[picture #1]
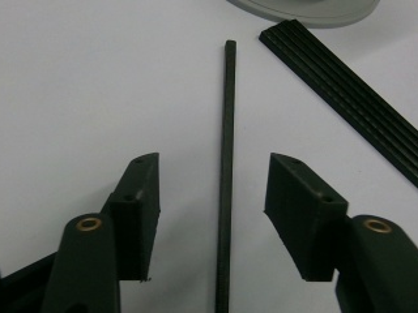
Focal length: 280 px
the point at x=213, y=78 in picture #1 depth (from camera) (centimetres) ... 16
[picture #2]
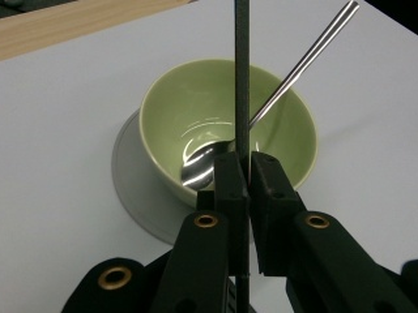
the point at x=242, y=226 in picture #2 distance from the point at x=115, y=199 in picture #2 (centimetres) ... 17
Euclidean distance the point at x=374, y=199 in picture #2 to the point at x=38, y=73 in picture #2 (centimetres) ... 34
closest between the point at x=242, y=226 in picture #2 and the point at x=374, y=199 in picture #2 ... point at x=242, y=226 in picture #2
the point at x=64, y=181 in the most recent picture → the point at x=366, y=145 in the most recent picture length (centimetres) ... 29
